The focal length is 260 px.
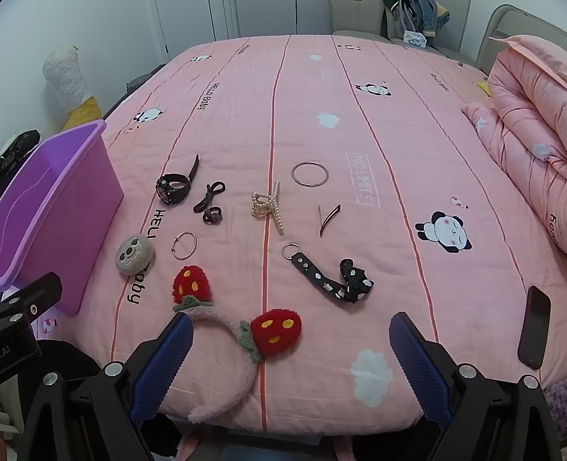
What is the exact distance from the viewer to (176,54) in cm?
244.5

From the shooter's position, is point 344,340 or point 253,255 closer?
point 344,340

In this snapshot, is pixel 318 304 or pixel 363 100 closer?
pixel 318 304

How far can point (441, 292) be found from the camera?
342 millimetres

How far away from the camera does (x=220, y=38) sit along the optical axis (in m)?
2.304

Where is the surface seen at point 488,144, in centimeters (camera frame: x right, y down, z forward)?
(62.4, -28.4, 56.8)

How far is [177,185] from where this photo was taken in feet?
1.670

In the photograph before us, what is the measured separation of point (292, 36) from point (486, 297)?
1613mm

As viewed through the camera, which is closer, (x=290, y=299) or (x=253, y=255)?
(x=290, y=299)

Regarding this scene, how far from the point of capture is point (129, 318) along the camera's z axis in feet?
1.106

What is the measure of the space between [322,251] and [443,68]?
137.4 cm

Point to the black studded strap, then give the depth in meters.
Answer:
(326, 282), 0.361 meters

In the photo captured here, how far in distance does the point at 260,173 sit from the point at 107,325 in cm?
40.5

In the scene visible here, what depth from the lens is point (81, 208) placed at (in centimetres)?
34.9

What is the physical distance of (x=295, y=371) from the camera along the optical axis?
0.958ft

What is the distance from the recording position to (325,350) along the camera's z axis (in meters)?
0.306

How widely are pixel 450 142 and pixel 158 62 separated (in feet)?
11.157

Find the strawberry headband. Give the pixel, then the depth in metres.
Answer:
[232,322], 0.309 metres

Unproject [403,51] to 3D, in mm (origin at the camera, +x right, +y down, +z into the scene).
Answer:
(678, -1070, 1106)
